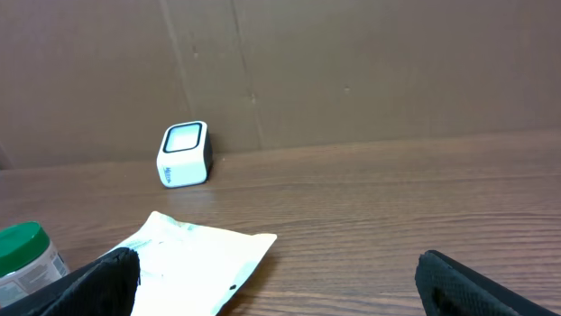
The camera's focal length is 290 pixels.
The distance from the camera to the spot at (188, 295) is 29.7 cm.
The range from the camera to the spot at (43, 128) is 73.7 cm.
In this image, the depth of the spot at (260, 68) is roughly 59.0 cm.
The 3D distance between the spot at (380, 293) and the spot at (43, 128) comes to 85.9 cm.
Seen from the camera, the spot at (473, 257) lies at a depth of 31.3 cm.
From the lens, the spot at (505, 105) is about 54.9 cm away.
Measured from the camera, the spot at (380, 293) is 29.2 cm away.
Relative to the camera, the spot at (41, 273) sits at a depth of 32.7 cm.
